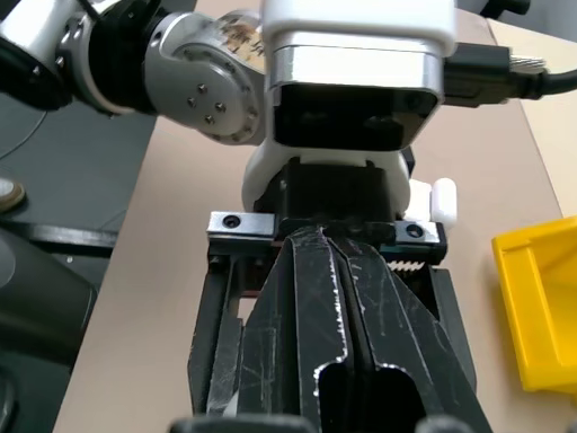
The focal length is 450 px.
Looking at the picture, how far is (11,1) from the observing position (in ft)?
0.79

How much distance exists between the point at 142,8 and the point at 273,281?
0.705ft

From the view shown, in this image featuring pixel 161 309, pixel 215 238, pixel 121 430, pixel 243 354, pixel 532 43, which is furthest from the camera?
pixel 532 43

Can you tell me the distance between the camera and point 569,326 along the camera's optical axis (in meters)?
0.34

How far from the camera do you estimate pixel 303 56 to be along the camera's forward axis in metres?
0.09

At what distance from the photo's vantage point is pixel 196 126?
244mm

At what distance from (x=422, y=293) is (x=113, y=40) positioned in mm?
203

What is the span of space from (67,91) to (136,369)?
169 millimetres

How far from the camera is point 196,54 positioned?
215mm

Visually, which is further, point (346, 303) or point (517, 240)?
point (517, 240)

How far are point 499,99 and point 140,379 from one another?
0.24 metres

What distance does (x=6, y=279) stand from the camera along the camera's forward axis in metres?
0.39

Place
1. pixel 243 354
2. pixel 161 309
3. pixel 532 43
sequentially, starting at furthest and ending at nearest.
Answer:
pixel 532 43
pixel 161 309
pixel 243 354

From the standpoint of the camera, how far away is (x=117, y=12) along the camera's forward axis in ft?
0.77

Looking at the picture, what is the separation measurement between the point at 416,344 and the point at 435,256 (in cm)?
7.4

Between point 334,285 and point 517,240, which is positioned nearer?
point 334,285

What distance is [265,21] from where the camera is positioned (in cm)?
9.6

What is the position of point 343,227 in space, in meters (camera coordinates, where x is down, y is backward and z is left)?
(0.003, -0.124, -0.015)

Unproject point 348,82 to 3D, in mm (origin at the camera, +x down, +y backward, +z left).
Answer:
(-28, -93, -13)

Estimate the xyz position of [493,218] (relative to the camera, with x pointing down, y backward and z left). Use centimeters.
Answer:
(0.2, -39.4, -18.2)

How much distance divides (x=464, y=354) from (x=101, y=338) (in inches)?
8.74

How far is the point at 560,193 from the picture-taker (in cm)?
43.4

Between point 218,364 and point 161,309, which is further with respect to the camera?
point 161,309
